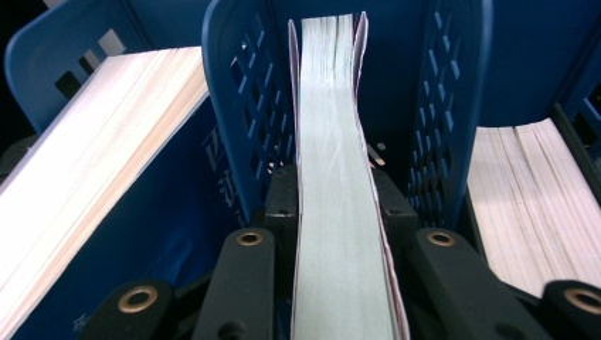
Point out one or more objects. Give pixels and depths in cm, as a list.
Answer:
- thin book (333,186): 8.7 cm

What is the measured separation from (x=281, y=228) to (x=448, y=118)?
0.267 ft

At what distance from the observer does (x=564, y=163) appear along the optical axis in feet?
0.372

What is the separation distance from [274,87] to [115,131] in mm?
84

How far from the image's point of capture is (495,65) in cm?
17.0

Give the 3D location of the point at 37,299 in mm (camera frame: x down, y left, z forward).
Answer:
(33, 67, 78)

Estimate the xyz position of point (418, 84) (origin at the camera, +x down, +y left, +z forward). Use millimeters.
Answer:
(-49, -68, 175)

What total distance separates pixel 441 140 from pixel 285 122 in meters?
0.094

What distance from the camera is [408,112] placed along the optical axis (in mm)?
203

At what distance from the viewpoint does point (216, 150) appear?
0.145 m

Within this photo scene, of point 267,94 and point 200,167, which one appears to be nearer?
point 200,167

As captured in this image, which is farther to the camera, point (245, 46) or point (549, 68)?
point (549, 68)

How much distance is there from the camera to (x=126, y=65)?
0.149 metres

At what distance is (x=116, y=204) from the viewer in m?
0.095

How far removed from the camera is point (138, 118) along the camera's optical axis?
12.0cm

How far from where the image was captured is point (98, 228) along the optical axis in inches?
3.57

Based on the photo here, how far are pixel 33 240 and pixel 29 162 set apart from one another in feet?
0.131

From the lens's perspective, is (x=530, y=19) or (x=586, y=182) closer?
(x=586, y=182)
